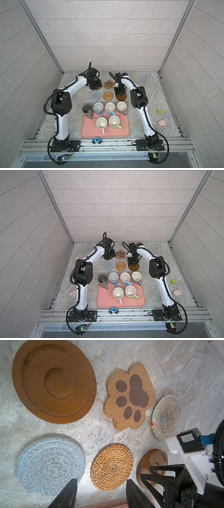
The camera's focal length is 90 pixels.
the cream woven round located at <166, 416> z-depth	263 millimetres
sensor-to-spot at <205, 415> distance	370 millimetres
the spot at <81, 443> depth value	172 millimetres
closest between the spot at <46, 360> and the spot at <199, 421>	the spot at <46, 360>
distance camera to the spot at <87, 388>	153 millimetres
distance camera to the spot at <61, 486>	161 millimetres
